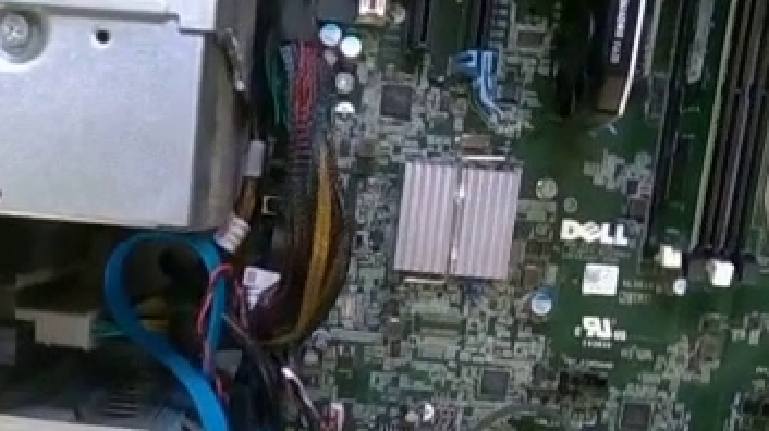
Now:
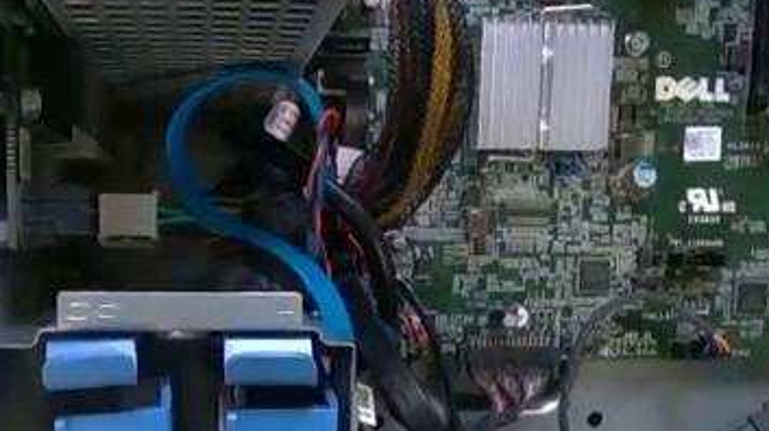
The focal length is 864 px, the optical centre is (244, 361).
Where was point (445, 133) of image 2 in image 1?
[327, 286]
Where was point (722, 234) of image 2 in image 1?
[612, 358]
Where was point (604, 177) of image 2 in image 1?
[509, 300]
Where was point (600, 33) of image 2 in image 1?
[507, 181]
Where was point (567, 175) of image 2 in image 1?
[476, 296]
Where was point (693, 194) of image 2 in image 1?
[588, 322]
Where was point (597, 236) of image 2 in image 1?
[500, 350]
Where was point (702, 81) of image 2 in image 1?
[604, 226]
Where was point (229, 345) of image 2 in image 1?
out of view
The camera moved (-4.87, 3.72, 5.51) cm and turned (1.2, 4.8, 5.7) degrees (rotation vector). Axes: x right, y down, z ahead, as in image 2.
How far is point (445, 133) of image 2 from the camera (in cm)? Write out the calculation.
In image 1: (327, 286)
Lens distortion: small
Without the rotation = (327, 286) rotated by (-1.2, -4.8, -5.7) degrees = (247, 300)
Parallax in x = 247 - 445 = -198 px
Pixels from centre = 247 - 244 = 3 px
Depth = (focal length * move right - pixels from centre * move ahead) / parallax = (864 * (-4.87) - 3 * 5.51) / (-198) = (-4207.68 - 16.53) / (-198) = -4224.21 / (-198) = 21.3 cm
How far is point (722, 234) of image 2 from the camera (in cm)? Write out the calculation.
In image 1: (612, 358)
Lens distortion: small
Without the rotation = (612, 358) rotated by (-1.2, -4.8, -5.7) degrees = (528, 344)
Parallax in x = 528 - 722 = -194 px
Pixels from centre = 528 - 244 = 284 px
Depth = (focal length * move right - pixels from centre * move ahead) / parallax = (864 * (-4.87) - 284 * 5.51) / (-194) = (-4207.68 - 1564.84) / (-194) = -5772.52 / (-194) = 29.8 cm
